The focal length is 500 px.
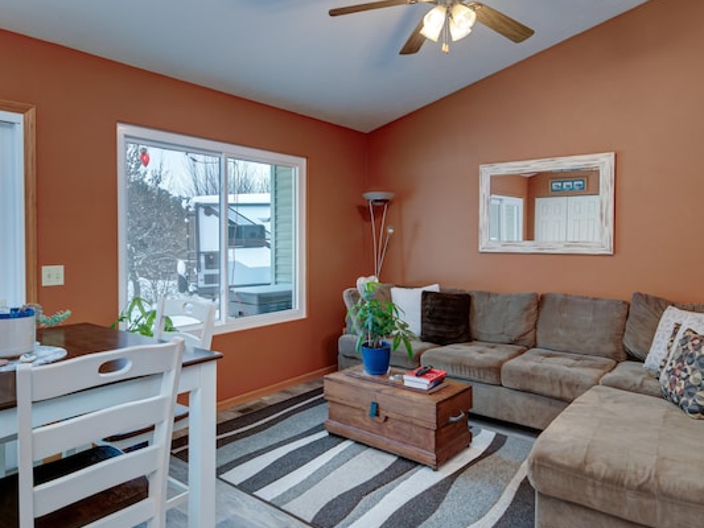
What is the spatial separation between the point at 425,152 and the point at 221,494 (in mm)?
3465

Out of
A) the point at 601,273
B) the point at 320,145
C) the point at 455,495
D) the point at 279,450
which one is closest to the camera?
the point at 455,495

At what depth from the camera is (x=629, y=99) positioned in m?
3.73

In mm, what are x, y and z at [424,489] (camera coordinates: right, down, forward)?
(373, 1161, 2583)

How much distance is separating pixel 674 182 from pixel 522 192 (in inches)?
42.3

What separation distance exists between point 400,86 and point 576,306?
226 cm

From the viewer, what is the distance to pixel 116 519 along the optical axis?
142 centimetres

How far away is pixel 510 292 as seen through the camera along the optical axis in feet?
14.3

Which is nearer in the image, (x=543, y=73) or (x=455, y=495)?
(x=455, y=495)

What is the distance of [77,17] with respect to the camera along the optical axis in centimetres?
261

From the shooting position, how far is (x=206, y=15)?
9.19ft

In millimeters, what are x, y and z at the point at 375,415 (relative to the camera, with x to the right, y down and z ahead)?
(140, 900, 2977)

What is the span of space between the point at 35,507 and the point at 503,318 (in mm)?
3453

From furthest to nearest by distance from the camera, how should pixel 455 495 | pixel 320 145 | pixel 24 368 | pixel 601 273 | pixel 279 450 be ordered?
pixel 320 145 > pixel 601 273 > pixel 279 450 > pixel 455 495 > pixel 24 368

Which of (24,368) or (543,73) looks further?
(543,73)

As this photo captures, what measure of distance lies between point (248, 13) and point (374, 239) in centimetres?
274

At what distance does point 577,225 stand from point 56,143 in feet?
12.1

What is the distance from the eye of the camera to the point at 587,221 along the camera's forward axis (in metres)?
3.95

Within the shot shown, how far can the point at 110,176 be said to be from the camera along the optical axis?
310 centimetres

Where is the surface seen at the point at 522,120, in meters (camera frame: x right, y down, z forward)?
(1.42, -1.20, 4.22)

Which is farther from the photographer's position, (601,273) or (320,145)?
(320,145)

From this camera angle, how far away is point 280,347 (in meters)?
4.30

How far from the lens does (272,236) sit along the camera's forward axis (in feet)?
14.3
